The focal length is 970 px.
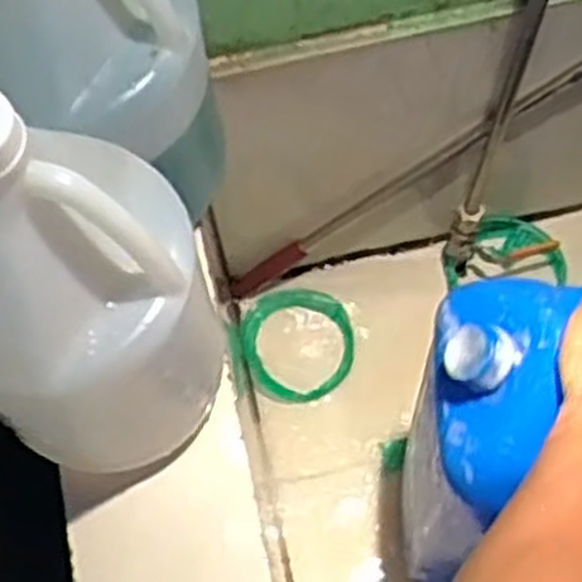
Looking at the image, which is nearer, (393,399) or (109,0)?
(109,0)

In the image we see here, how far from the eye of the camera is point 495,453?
596mm

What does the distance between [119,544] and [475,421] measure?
0.240 m

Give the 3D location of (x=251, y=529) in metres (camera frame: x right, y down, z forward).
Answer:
(-0.025, 0.153, 0.618)

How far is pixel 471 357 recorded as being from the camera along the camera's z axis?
0.597 metres

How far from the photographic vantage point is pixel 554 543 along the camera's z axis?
0.452 m

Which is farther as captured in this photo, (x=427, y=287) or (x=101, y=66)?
(x=427, y=287)

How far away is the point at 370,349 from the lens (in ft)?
3.532

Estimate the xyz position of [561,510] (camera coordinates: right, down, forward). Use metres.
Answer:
(0.131, 0.107, 0.467)

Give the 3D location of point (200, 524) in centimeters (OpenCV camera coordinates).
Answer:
(-5.9, 15.1, 62.0)

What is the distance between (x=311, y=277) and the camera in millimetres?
1109

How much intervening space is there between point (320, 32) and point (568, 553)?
47.6 centimetres

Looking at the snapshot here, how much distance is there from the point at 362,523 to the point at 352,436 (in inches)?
3.64

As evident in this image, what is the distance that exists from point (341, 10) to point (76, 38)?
0.958ft

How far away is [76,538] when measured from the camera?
61.6cm

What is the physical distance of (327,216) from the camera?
1.031m

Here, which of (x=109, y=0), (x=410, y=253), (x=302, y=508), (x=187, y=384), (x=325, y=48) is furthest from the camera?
(x=410, y=253)

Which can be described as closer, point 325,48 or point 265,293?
point 325,48

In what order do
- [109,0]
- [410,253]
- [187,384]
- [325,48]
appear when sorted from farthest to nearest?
[410,253]
[325,48]
[187,384]
[109,0]

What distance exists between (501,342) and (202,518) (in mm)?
221

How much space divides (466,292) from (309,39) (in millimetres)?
252

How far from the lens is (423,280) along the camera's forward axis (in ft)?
3.669

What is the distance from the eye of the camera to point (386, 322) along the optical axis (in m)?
1.115
